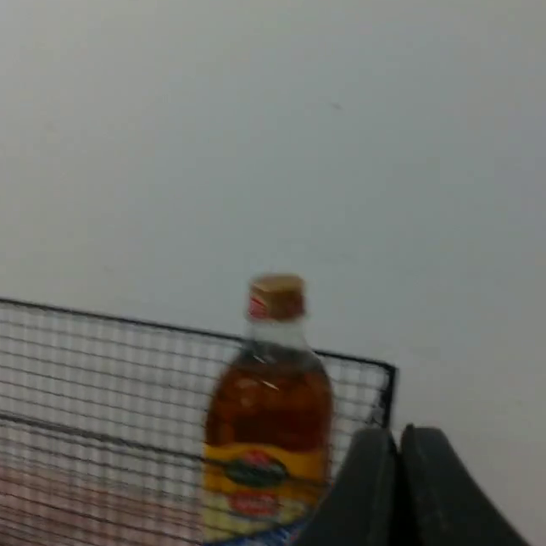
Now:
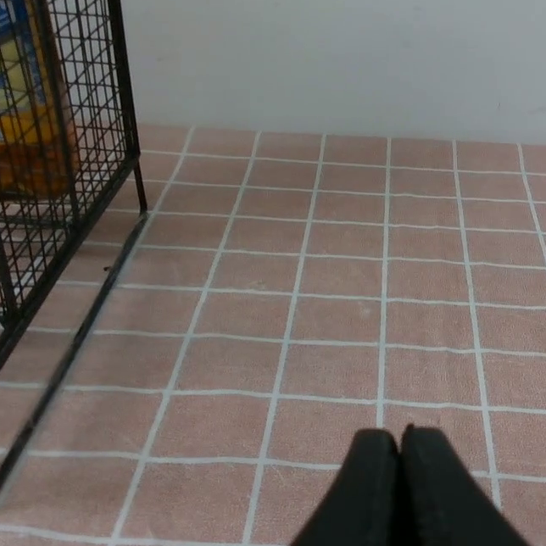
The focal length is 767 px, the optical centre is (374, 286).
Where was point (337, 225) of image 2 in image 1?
out of view
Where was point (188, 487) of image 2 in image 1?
out of view
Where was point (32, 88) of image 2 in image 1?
out of view
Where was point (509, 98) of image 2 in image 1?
out of view
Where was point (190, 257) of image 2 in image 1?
out of view
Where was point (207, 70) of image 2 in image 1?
hidden
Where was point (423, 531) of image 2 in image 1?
on the gripper
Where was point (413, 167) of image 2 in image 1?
out of view
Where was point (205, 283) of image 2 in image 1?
out of view
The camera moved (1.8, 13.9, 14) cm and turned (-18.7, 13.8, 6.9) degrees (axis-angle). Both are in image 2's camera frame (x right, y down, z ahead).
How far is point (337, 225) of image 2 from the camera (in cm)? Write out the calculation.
In image 1: out of view, so can't triangulate
Depth: about 47.9 cm
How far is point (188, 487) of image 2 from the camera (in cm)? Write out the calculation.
In image 1: out of view, so can't triangulate
Depth: about 31.2 cm
